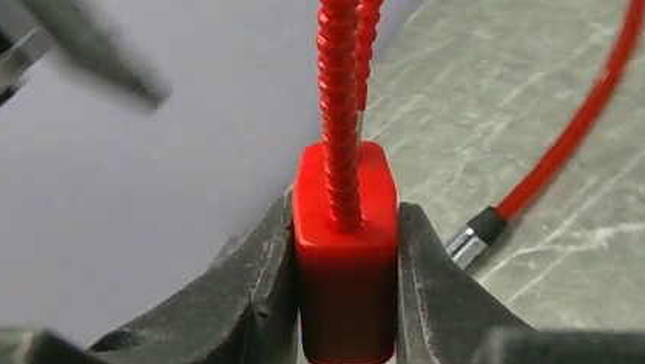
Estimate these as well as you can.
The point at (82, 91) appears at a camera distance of 70 cm.
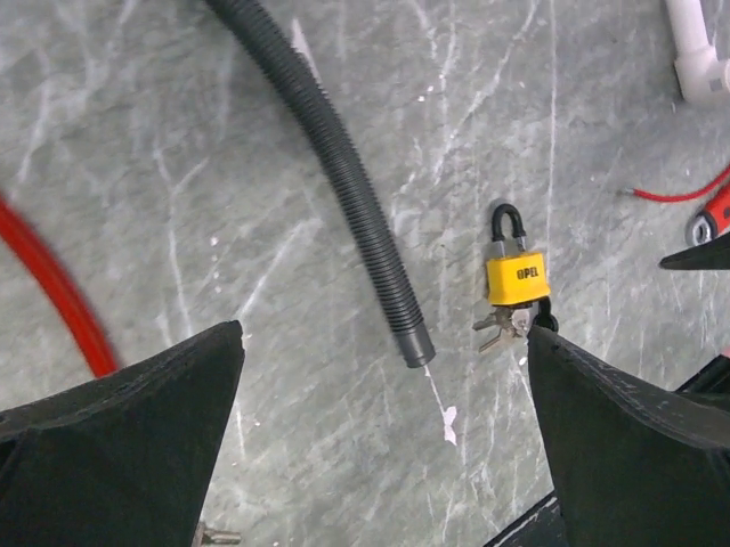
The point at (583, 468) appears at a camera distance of 10 cm.
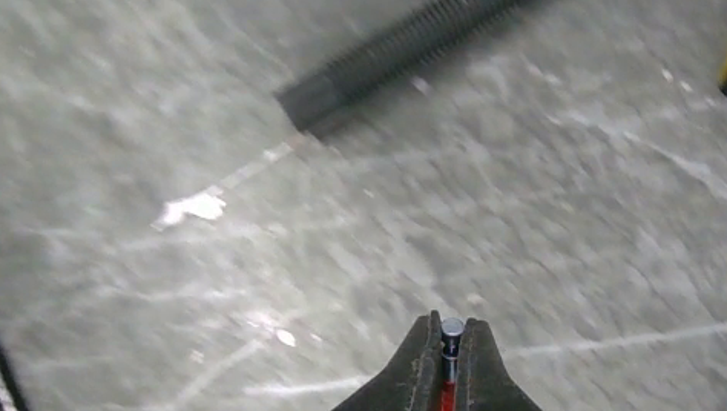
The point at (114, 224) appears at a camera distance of 37 cm.
